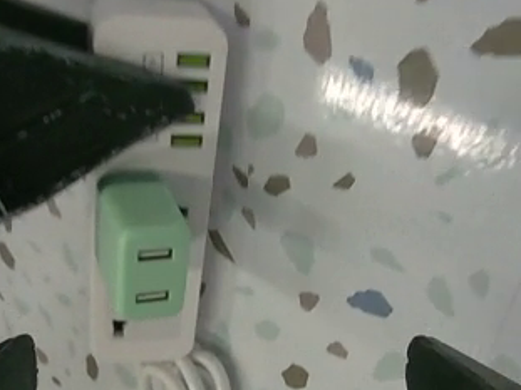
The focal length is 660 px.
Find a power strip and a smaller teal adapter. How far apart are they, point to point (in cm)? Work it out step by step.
Power strip: at (170, 35), depth ~ 23.4 cm
Smaller teal adapter: at (143, 230), depth ~ 22.3 cm
Difference in the image plane ~ 7.0 cm
Depth difference = 23.4 - 22.3 = 1.1 cm
Straight-line distance = sqrt(difference in the image plane**2 + depth difference**2) = sqrt(7.0**2 + 1.1**2) = 7.1 cm
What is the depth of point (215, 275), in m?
0.316
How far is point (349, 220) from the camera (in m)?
0.255
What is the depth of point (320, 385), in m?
0.296
